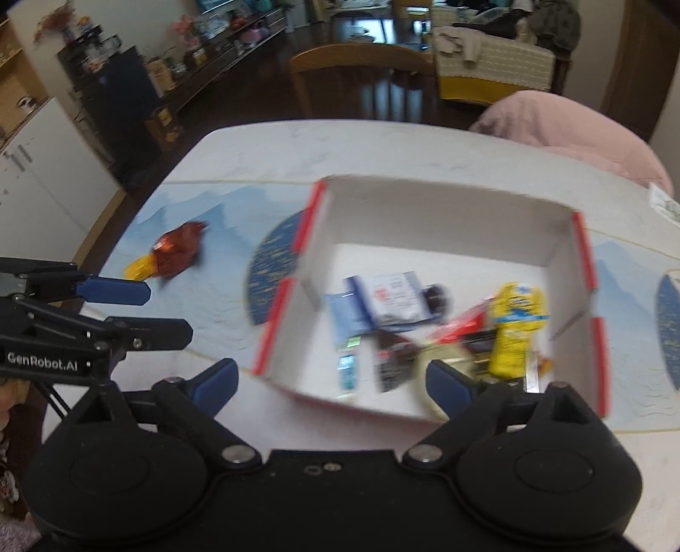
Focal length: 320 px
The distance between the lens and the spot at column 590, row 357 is 198 mm.
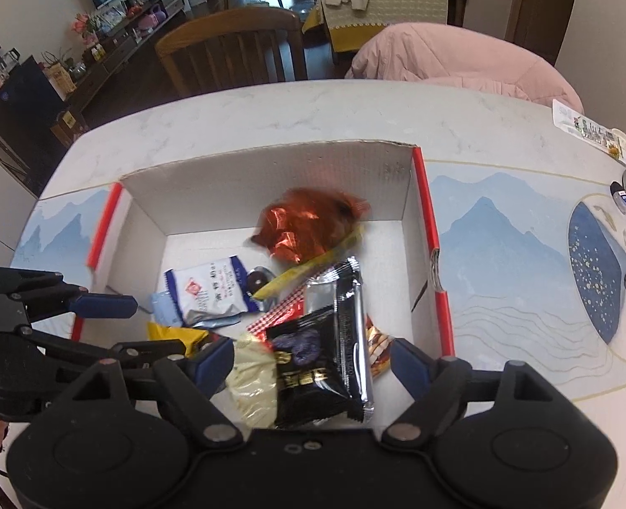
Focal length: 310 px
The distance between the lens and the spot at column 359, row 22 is 1383 mm.
